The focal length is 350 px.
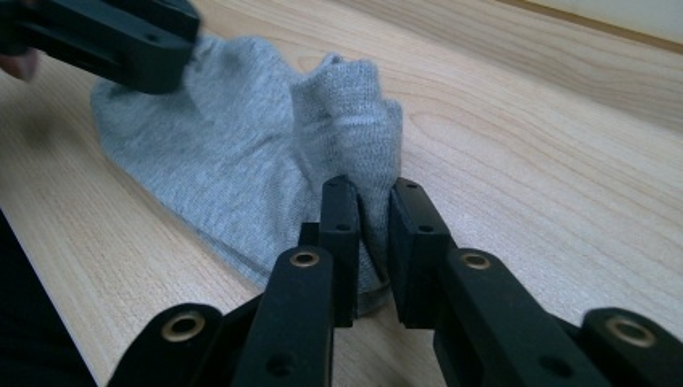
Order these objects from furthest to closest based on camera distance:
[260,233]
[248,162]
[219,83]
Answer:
[219,83] → [248,162] → [260,233]

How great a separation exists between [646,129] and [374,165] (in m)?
0.103

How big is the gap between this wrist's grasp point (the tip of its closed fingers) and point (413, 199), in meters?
0.029

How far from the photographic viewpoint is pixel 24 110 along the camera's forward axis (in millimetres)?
181

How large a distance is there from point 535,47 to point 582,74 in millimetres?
23

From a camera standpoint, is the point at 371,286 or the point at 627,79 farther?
the point at 627,79

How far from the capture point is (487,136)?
0.422 ft

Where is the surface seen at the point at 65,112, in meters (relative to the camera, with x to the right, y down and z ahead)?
(-0.139, -0.041, 0.175)

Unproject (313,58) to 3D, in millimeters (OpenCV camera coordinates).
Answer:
(-13, -64, 168)

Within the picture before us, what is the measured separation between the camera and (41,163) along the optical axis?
15.8 cm

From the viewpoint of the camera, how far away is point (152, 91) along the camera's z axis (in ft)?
0.369

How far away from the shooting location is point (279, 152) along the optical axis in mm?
127

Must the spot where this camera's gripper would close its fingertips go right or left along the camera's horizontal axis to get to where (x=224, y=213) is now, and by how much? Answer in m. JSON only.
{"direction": "left", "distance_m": 0.046}

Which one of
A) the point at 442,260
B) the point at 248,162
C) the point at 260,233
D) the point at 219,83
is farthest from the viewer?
the point at 219,83

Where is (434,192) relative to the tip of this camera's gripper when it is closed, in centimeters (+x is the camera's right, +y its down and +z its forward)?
(2.3, -0.7, 0.7)

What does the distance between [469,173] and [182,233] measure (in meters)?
0.103

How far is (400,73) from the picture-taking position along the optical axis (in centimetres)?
15.3

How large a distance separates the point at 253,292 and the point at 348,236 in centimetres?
4.2

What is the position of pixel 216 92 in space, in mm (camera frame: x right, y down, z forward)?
(-56, -46, 159)

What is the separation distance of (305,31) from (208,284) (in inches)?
5.29

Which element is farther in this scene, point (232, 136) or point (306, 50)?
point (306, 50)

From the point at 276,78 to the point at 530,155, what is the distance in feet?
0.351

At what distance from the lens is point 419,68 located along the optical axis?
0.502ft

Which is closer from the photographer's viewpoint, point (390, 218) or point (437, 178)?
point (390, 218)

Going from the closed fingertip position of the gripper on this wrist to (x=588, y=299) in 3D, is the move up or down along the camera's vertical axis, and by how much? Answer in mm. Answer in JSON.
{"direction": "down", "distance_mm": 22}

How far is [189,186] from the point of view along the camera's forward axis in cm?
12.4

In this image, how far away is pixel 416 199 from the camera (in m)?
0.085
